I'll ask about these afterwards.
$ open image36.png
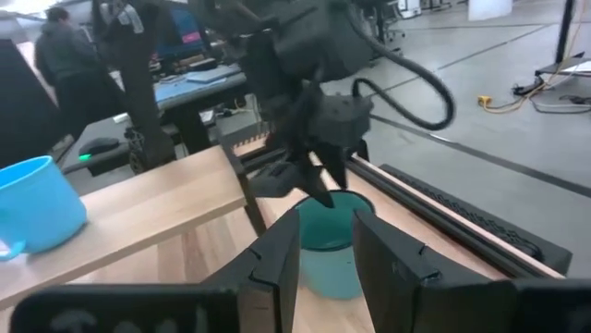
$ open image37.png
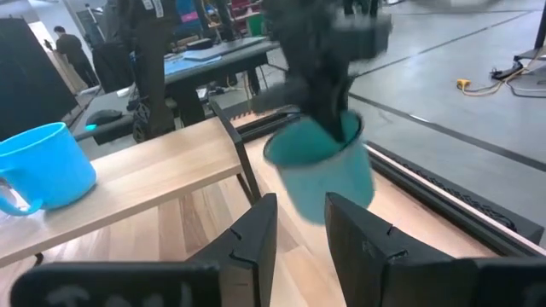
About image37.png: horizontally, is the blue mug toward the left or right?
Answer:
left
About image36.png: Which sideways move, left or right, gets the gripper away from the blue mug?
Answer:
right
